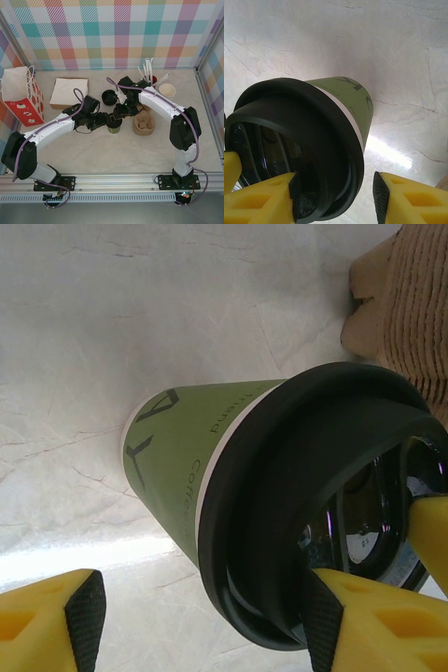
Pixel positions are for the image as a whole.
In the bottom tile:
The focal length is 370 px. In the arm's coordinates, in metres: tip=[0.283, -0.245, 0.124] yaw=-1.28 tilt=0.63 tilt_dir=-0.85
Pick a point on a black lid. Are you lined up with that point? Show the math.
Black lid: at (306, 504)
Spot straight below the gripper: (202, 587)
Offset right in the image ≈ 0.017 m
Offset up in the image ≈ 0.024 m
Image right, in the arm's axes = (cos(yaw), sin(yaw)) = (cos(-1.28), sin(-1.28)) = (0.287, -0.958)
Image up, in the arm's axes = (-sin(yaw), cos(yaw)) = (0.958, 0.287)
Move = offset right × image right + offset up × image up = 0.017 × (0.287, -0.958) + 0.024 × (0.958, 0.287) = (0.028, -0.009) m
Target = tip + move = (0.283, -0.245) + (0.028, -0.009) = (0.311, -0.254) m
Distance to move = √(0.028² + (-0.009)²) = 0.029 m
Lined up (within 0.02 m)? 0.029 ≥ 0.02, so no
